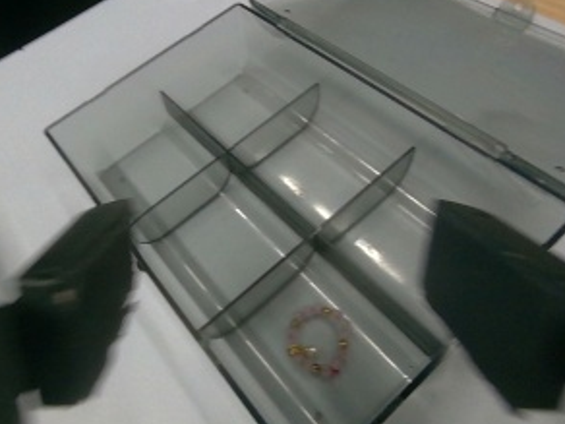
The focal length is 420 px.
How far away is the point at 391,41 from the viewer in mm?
264

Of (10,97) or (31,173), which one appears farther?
(10,97)

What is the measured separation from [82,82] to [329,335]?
23.4 centimetres

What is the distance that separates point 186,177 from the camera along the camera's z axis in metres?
0.222

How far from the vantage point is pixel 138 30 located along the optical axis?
301 mm

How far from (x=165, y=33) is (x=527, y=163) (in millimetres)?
245

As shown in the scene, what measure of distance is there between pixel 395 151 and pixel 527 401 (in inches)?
6.20

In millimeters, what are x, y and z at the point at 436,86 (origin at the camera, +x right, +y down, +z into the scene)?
(84, -70, 242)

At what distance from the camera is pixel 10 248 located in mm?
212

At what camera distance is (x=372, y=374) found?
6.65 inches

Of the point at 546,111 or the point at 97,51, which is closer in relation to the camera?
the point at 546,111

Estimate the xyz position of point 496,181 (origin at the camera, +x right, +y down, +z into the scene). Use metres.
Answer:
(0.083, -0.012, 0.174)

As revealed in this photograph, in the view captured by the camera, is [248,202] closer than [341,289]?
No

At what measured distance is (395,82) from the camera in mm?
184

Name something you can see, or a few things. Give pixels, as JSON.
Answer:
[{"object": "bead bracelet", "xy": [316, 339]}, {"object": "clear box", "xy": [312, 213]}]

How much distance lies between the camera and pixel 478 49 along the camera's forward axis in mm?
254

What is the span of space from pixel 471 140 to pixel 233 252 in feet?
0.362

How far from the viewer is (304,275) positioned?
0.621 ft
